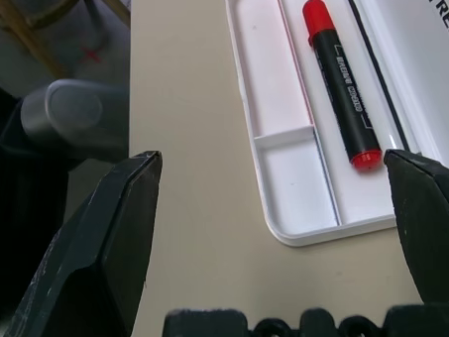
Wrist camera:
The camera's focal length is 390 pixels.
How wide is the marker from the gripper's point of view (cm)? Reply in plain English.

1.7 centimetres

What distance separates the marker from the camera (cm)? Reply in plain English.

It's 21.9 centimetres away.

